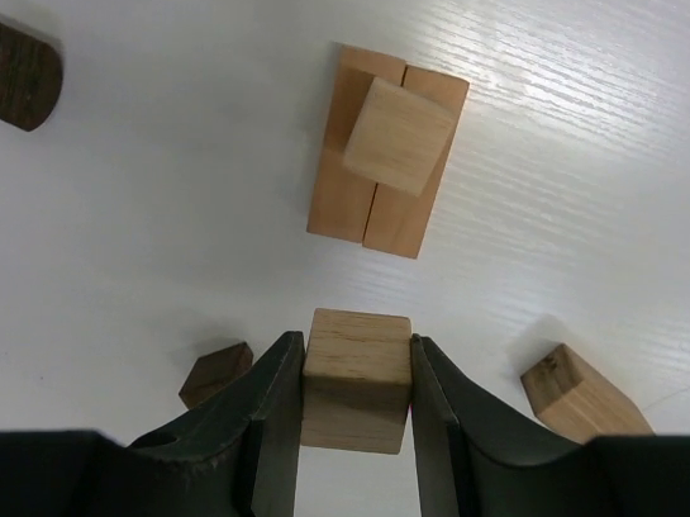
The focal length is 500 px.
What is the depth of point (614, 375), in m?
0.253
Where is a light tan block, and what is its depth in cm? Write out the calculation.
Location: (358, 352)
Endpoints: (350, 449), (364, 314)
Size in pixels = √((364 - 350)² + (449 - 314)²) = 136 px
Real size ≈ 3.8 cm
Distance from the camera = focal length × real size / size in pixels = 500 × 3.8 / 136 = 14.0 cm
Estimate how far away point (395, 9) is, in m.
0.184
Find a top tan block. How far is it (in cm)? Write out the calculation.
Location: (403, 131)
Endpoints: (381, 182), (417, 95)
Size in pixels = √((417 - 381)² + (182 - 95)²) = 94 px
Real size ≈ 3.1 cm
Distance from the camera = focal length × real size / size in pixels = 500 × 3.1 / 94 = 16.5 cm
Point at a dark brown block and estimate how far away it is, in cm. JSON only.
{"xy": [6, 69], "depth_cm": 18.4}
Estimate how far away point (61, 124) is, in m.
0.207
